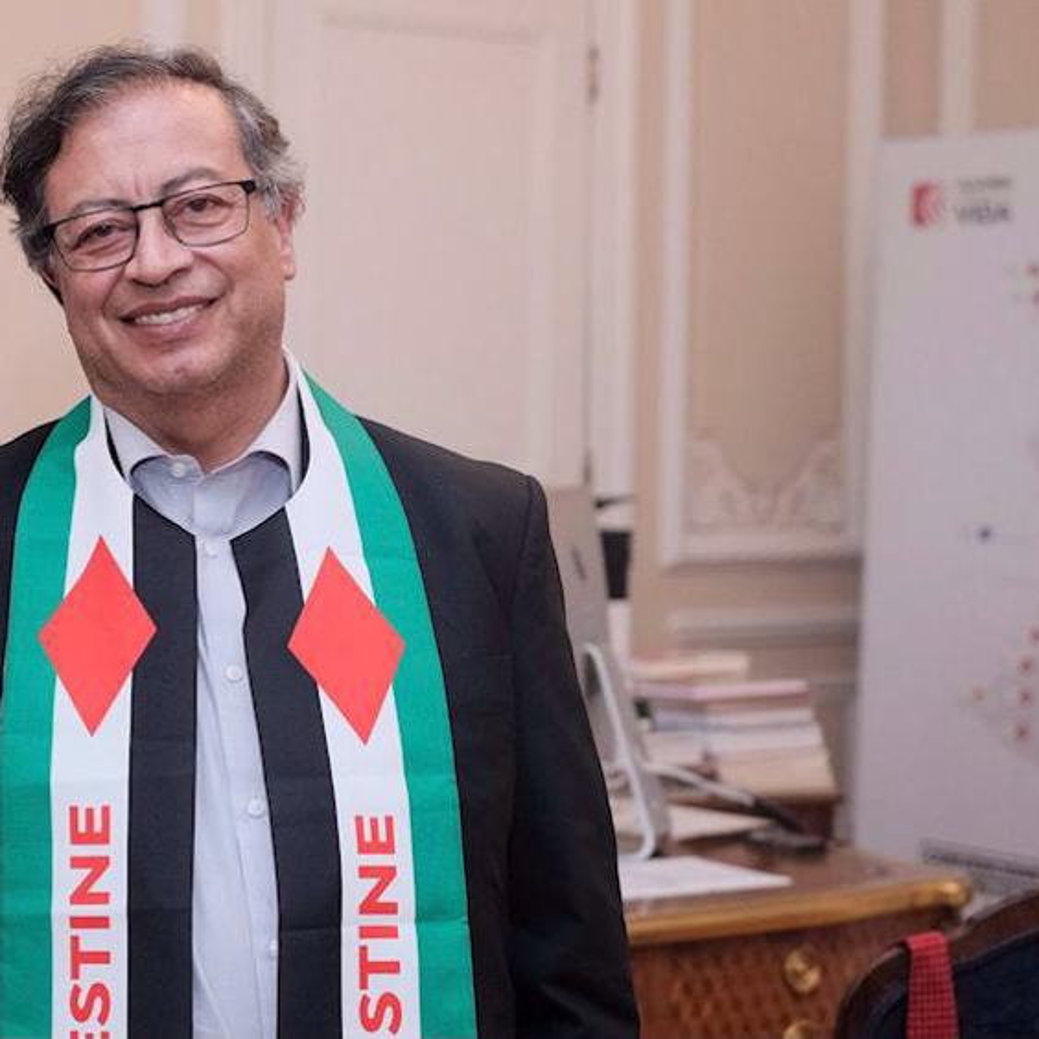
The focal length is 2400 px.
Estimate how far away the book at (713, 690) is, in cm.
399.6
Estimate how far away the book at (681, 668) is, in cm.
410.4
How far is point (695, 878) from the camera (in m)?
2.984
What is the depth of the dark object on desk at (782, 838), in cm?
321.7
